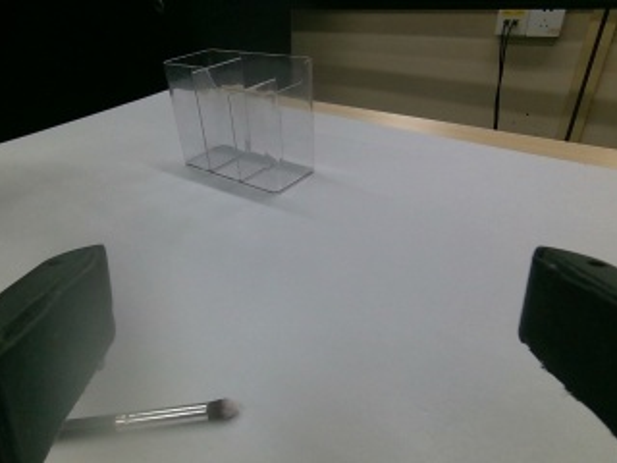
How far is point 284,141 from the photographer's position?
34.6 cm

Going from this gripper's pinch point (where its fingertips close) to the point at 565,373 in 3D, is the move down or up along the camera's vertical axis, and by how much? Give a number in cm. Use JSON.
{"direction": "down", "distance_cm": 2.0}

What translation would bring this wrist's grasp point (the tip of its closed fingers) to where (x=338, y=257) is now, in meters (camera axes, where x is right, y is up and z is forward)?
(0.019, -0.011, 0.169)

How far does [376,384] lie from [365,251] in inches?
4.14

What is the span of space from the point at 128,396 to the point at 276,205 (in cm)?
19.0

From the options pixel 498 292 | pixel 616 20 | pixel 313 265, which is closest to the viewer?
pixel 498 292

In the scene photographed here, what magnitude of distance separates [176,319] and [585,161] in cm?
41.3

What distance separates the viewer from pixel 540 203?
1.078 feet

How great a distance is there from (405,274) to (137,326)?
0.536 ft

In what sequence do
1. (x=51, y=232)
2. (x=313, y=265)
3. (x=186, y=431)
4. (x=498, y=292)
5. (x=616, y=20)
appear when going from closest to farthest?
(x=186, y=431)
(x=498, y=292)
(x=313, y=265)
(x=51, y=232)
(x=616, y=20)

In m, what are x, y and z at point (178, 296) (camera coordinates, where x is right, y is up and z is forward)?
(-0.081, -0.040, 0.255)

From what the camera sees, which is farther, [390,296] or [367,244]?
[367,244]

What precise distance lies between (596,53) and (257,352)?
141.9 cm

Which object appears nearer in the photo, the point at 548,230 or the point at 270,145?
the point at 548,230

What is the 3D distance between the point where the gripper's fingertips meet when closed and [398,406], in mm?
112

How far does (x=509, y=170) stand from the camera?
0.375m

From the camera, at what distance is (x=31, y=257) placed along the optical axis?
294 mm

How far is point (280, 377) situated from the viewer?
0.203 metres

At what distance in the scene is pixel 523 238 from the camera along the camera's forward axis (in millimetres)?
292

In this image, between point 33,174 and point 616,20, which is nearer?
point 33,174

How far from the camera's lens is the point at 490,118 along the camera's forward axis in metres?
1.446

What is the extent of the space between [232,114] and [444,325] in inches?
8.99

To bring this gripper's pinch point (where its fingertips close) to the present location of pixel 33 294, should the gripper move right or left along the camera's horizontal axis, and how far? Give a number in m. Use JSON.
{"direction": "left", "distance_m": 0.044}

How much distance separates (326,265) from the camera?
0.905ft

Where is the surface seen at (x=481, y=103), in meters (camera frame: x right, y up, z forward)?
(0.572, 0.429, 1.438)

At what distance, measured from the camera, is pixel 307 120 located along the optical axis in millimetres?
358

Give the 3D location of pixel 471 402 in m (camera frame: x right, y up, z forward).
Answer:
(0.072, -0.075, 0.190)
